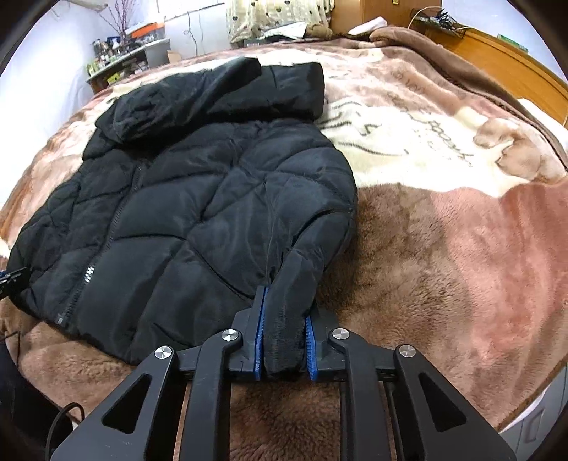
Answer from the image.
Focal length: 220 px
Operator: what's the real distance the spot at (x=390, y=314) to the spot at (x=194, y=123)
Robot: Roughly 0.316 metres.
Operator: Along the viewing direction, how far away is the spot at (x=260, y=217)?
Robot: Roughly 0.155 metres.
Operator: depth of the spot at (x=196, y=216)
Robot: Roughly 0.165 metres.
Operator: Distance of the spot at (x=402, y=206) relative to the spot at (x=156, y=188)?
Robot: Roughly 0.255 metres.
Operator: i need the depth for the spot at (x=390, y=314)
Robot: Roughly 0.140 metres.
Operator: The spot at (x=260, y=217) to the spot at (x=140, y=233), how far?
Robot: Roughly 0.107 metres.
